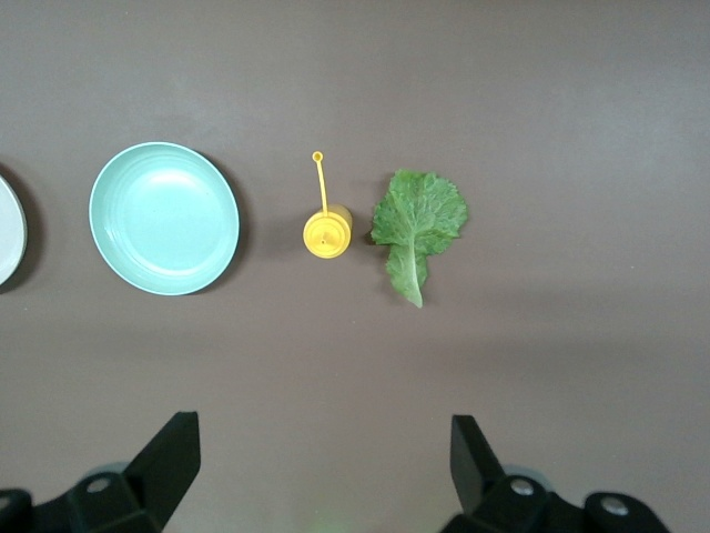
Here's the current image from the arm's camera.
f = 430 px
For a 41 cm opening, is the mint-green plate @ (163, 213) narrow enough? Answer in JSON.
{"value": true}
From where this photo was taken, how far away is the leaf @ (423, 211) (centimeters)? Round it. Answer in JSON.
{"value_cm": 55}
